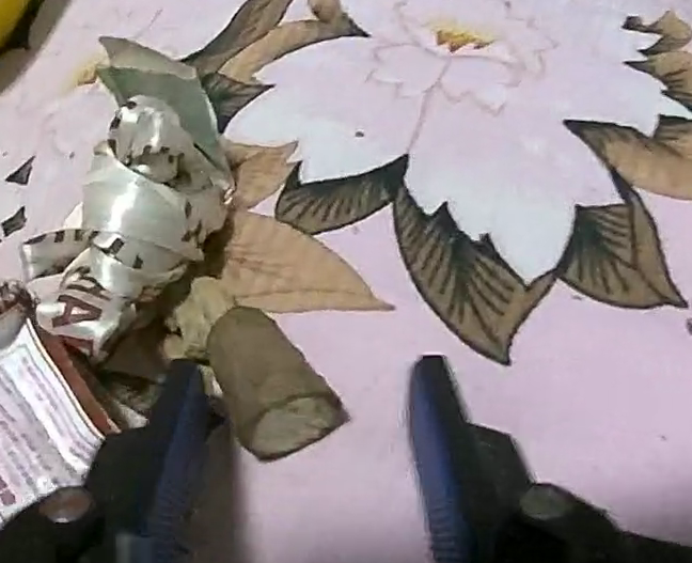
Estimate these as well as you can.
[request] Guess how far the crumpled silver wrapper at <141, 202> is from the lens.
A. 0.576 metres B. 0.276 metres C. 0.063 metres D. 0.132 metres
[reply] D
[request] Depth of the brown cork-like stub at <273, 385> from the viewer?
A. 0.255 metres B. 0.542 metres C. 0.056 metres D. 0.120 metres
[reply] D
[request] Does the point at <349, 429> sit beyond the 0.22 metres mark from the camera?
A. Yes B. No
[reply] B
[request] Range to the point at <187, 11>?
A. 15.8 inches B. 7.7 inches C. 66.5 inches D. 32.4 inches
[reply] B
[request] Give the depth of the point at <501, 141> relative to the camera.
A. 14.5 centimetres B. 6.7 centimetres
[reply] A
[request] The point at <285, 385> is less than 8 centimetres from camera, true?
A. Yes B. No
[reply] B
